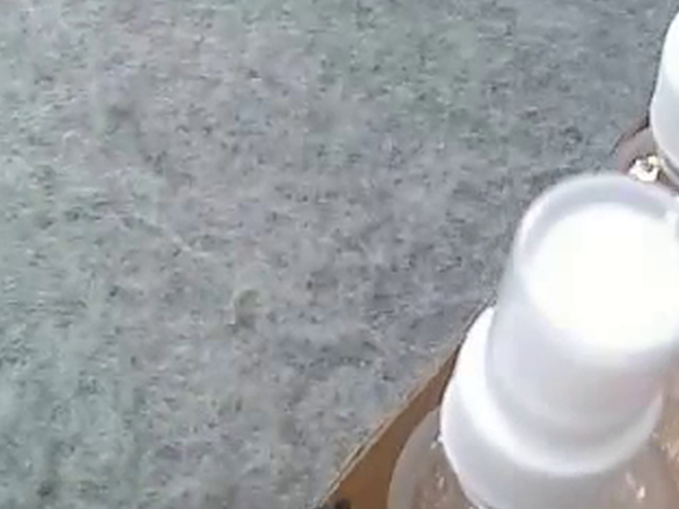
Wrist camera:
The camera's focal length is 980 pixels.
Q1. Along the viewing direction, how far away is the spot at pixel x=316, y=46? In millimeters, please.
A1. Looks like 353 mm.

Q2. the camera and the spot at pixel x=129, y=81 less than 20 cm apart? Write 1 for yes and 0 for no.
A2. 0

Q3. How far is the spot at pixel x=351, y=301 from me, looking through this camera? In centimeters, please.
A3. That's 28.1 cm.

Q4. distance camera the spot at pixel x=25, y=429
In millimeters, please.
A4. About 269 mm from the camera.

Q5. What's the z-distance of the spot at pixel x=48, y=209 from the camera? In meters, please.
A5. Around 0.320 m.

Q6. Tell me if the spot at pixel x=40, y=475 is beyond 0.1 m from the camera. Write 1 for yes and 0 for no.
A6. 1

